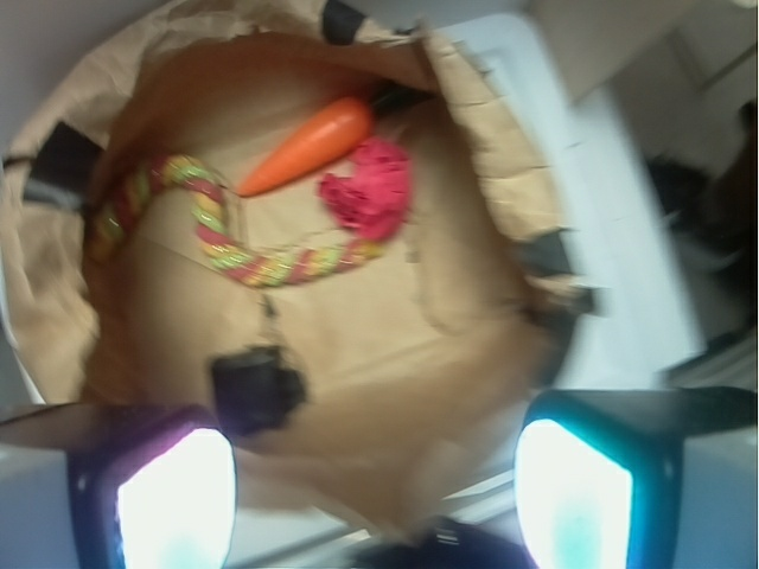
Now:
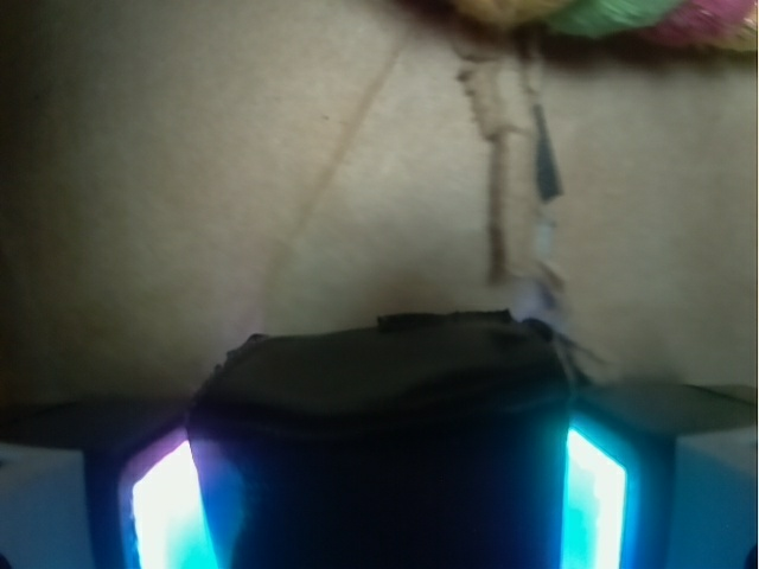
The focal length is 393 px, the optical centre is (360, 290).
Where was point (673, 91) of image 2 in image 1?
[301, 287]
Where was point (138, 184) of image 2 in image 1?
[173, 320]
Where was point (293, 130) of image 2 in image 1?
[213, 305]
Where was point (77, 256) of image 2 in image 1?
[155, 340]
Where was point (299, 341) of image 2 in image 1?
[217, 357]
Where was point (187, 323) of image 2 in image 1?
[187, 356]
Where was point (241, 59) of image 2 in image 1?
[199, 290]
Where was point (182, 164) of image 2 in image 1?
[185, 315]
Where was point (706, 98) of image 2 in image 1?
[310, 287]
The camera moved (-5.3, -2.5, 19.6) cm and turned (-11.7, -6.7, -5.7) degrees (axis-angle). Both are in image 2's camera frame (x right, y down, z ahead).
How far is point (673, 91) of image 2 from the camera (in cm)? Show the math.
Match in image 1: (301, 287)
Lens distortion: too large to triangulate
Estimated depth ≈ 5.4 cm
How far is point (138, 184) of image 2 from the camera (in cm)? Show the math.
Match in image 1: (173, 320)
Lens distortion: small
Without the rotation = (173, 320) rotated by (11.7, 6.7, 5.7) degrees = (227, 224)
Shift in x = 227 - 138 = 89 px
Pixels from centre = 227 - 360 = -133 px
Depth = (focal length * move right - pixels from centre * move ahead) / shift = (393 * (-5.3) - (-133) * 19.6) / 89 = (-2082.9 - (-2606.8)) / 89 = 523.9 / 89 = 5.9 cm
